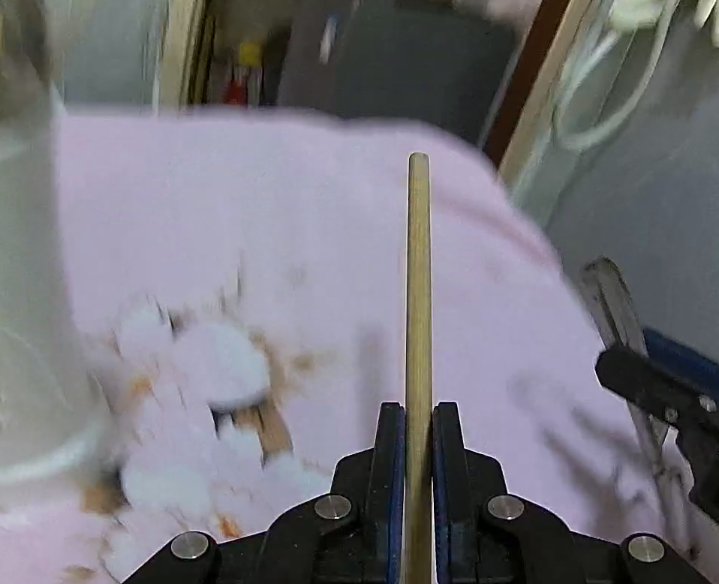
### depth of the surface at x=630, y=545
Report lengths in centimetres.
6.1cm.

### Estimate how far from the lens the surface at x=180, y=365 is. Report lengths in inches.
7.8in.

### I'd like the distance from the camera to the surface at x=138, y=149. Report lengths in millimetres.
327mm.

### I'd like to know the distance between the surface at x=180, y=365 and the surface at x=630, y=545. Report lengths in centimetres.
18.8cm.

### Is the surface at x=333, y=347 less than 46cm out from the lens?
Yes.

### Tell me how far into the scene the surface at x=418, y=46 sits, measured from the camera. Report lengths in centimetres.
105.0cm.

